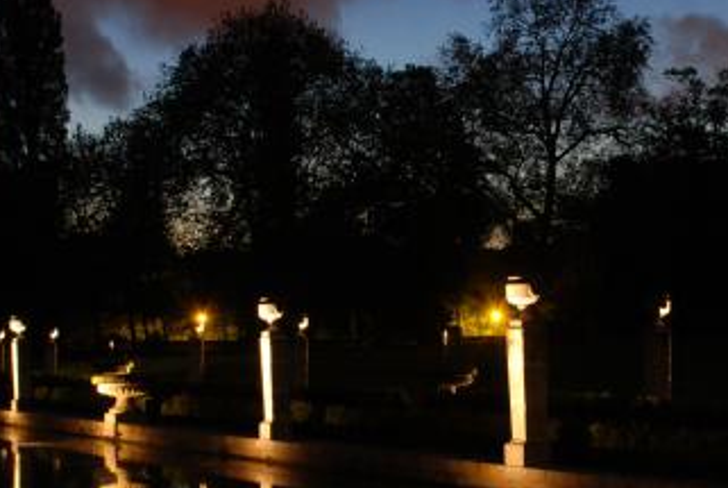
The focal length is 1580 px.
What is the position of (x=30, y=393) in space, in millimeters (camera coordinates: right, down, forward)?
(-8321, 3756, 40115)

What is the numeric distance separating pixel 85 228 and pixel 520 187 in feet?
68.5

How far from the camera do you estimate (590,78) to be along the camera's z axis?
132 ft

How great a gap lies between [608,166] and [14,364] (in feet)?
49.5

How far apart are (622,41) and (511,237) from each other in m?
5.69

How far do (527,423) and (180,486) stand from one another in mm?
4949

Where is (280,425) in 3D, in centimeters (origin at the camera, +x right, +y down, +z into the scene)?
(-130, 282, 2460)

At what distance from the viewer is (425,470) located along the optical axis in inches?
806

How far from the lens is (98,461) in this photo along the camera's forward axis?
994 inches

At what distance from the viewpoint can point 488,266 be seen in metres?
42.9

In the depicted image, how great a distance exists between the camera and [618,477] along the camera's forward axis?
16941mm

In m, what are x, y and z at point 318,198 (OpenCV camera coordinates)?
(-1.10, -1.11, 39.18)

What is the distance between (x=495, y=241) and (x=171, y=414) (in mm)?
11737

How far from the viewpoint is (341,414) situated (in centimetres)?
2638

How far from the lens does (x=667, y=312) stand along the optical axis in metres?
25.5

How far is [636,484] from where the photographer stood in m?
16.6

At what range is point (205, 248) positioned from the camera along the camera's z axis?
133 feet
